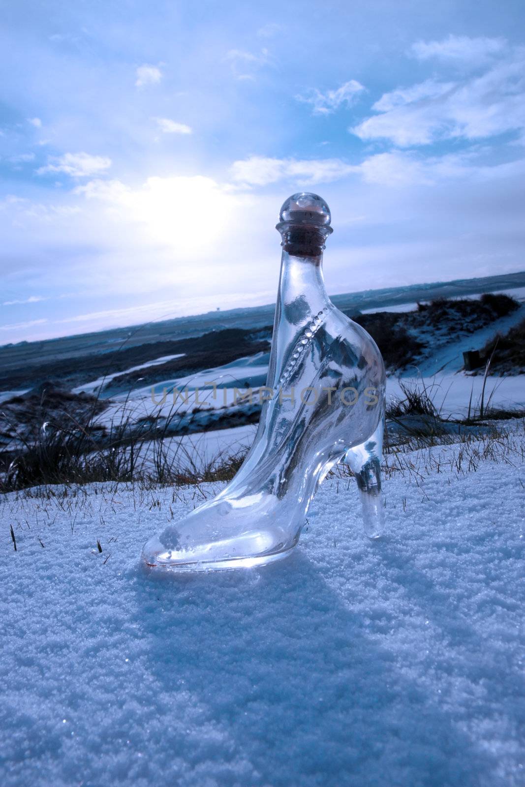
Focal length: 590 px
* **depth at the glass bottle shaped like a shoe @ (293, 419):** 0.344m.
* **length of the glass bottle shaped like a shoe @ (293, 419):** 0.213m.
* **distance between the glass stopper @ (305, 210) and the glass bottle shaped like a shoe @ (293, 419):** 0.120m.
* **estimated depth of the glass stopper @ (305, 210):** 0.335m.
